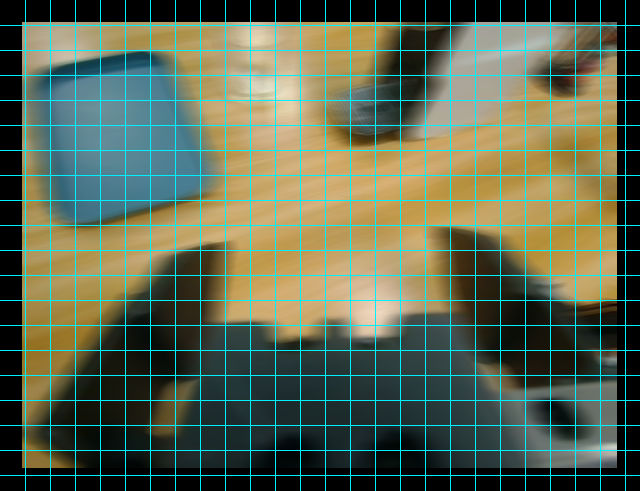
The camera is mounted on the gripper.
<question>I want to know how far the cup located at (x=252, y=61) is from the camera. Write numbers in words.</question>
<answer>Three hundred thirty-six millimetres.</answer>
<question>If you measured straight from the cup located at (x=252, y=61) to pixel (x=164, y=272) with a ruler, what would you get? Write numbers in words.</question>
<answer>Three hundred fifty-six millimetres.</answer>
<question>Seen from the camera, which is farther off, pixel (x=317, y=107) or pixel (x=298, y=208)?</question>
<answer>Pixel (x=317, y=107).</answer>
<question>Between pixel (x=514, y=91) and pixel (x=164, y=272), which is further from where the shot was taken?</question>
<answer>Pixel (x=514, y=91).</answer>
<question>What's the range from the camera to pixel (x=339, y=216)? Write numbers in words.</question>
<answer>Three hundred sixty-six millimetres.</answer>
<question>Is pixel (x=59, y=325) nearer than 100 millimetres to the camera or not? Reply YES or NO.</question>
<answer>NO.</answer>
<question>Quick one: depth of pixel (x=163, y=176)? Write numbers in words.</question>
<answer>Three hundred thirty-three millimetres.</answer>
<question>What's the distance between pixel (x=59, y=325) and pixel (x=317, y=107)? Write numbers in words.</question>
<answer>Four hundred sixteen millimetres.</answer>
